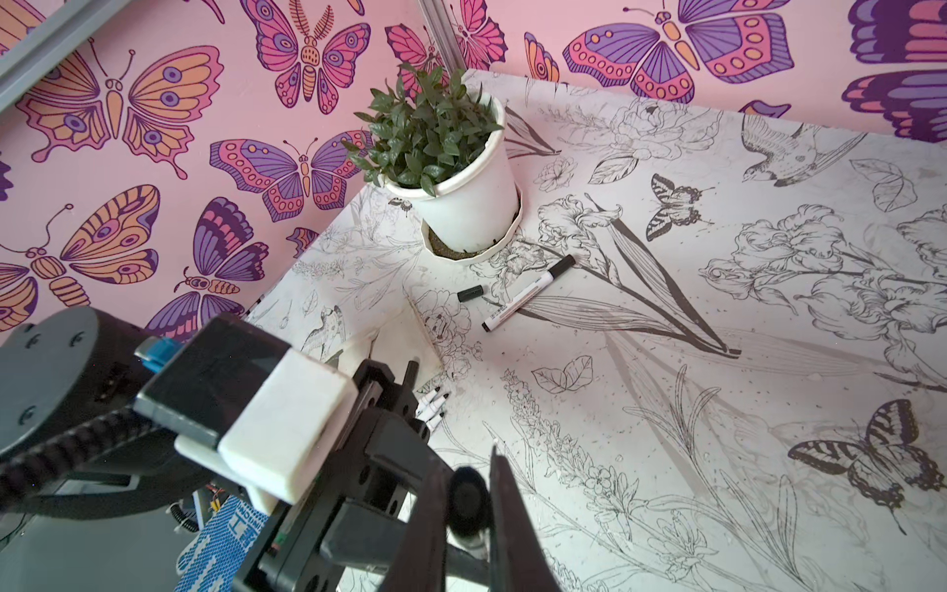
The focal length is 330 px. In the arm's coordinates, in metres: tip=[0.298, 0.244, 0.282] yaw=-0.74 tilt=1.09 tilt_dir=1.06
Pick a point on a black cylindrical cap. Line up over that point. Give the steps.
Black cylindrical cap: pixel (567, 262)
Spot straight below the gripper: (460, 478)
Gap right in the picture ≈ 0.031 m
Gap up in the picture ≈ 0.241 m
Picture right, in the arm's axes = (cos(yaw), sin(yaw)) = (cos(-0.74), sin(-0.74)) = (0.738, -0.674)
Picture up, in the arm's axes = (-sin(yaw), cos(yaw)) = (0.674, 0.738)
Move = gap right * picture right + gap up * picture up = 0.031 * (0.738, -0.674) + 0.241 * (0.674, 0.738) = (0.185, 0.157) m
New position = tip + move = (0.298, 0.244) + (0.185, 0.157) = (0.483, 0.401) m
Distance to move = sqrt(0.185^2 + 0.157^2) = 0.243 m
Already lined up (within 0.02 m)? 0.243 >= 0.02, so no
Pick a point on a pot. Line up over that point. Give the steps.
Pot: pixel (471, 210)
Spot straight below the gripper: (460, 478)
Gap right in the picture ≈ -0.065 m, after correcting for the viewing angle (in raw pixels, the point is right of the landing spot)
Gap up in the picture ≈ 0.292 m
Picture right, in the arm's axes = (cos(yaw), sin(yaw)) = (cos(-0.74), sin(-0.74)) = (0.738, -0.674)
Picture up, in the arm's axes = (-sin(yaw), cos(yaw)) = (0.674, 0.738)
Move = gap right * picture right + gap up * picture up = -0.065 * (0.738, -0.674) + 0.292 * (0.674, 0.738) = (0.149, 0.259) m
New position = tip + move = (0.298, 0.244) + (0.149, 0.259) = (0.447, 0.503) m
Distance to move = sqrt(0.149^2 + 0.259^2) = 0.299 m
Already lined up (within 0.02 m)? 0.299 >= 0.02, so no
